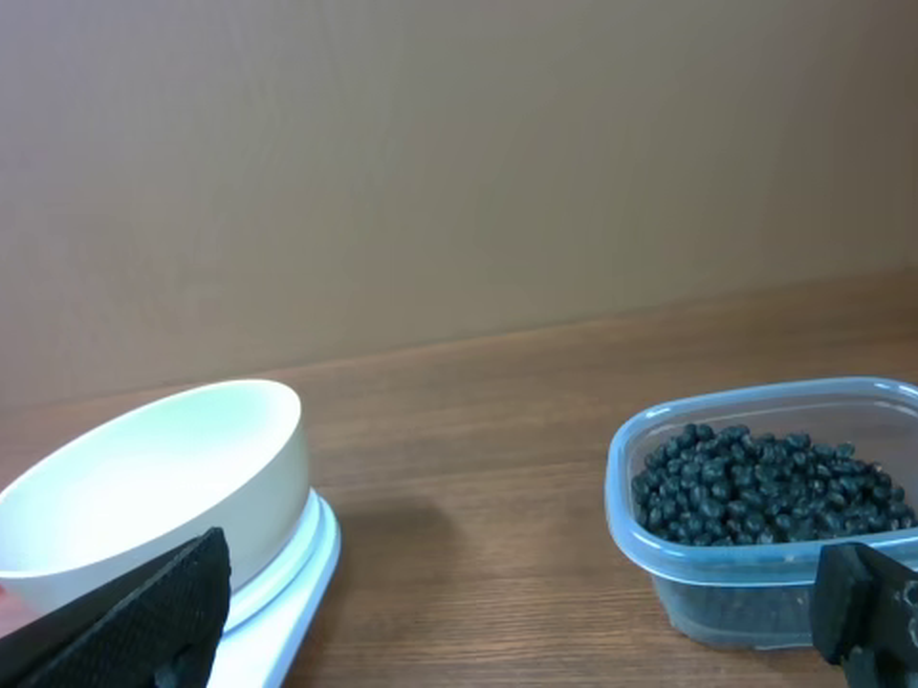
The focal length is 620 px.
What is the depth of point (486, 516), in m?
0.392
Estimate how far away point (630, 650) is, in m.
0.287
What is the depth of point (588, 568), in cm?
33.6
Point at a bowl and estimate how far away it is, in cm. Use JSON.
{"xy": [190, 467], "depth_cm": 40.5}
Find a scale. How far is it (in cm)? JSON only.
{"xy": [276, 602], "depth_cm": 32.4}
